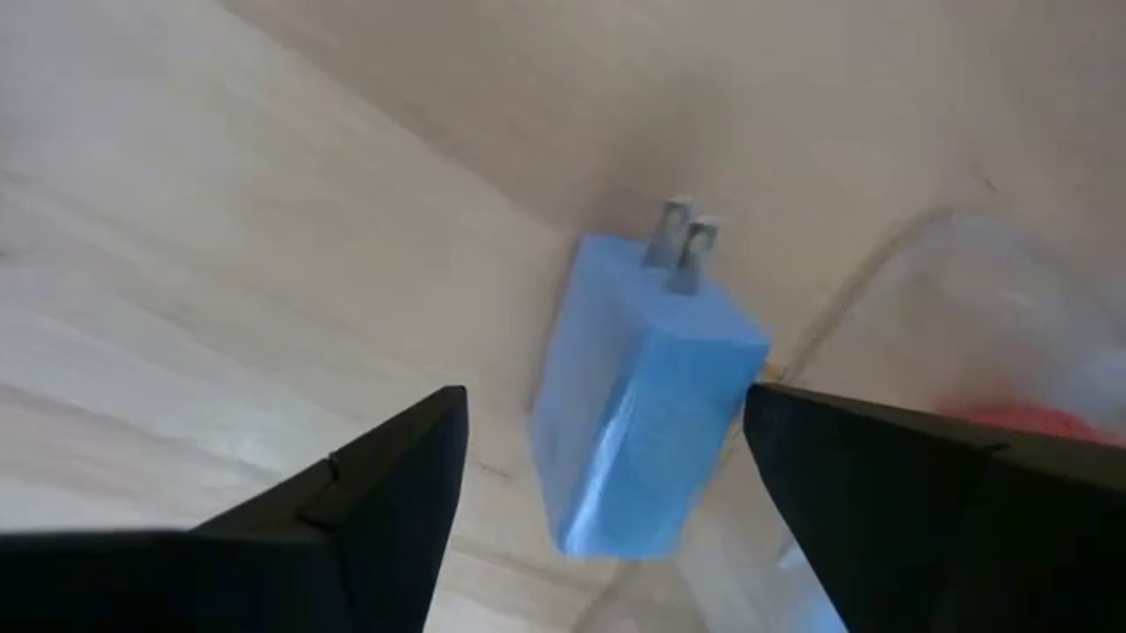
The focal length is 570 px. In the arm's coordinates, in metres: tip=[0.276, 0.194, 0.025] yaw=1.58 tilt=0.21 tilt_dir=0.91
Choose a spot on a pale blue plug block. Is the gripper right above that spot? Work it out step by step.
Pale blue plug block: at (643, 414)
Going straight down, the gripper lands at: (616, 412)
Offset right in the image ~ 0.003 m
Offset up in the image ~ 0.004 m
Image right, in the arm's axes = (cos(yaw), sin(yaw)) = (cos(1.58), sin(1.58)) = (-0.009, 1.000)
Image up, in the arm's axes = (-sin(yaw), cos(yaw)) = (-1.000, -0.009)
Move = offset right * image right + offset up * image up = 0.003 * (-0.009, 1.000) + 0.004 * (-1.000, -0.009) = (-0.004, 0.003) m
New position = tip + move = (0.276, 0.194) + (-0.004, 0.003) = (0.272, 0.197) m
Length of the move = sqrt((-0.004)**2 + 0.003**2) = 0.005 m
Lined up (within 0.02 m)? 0.005 < 0.02, so yes
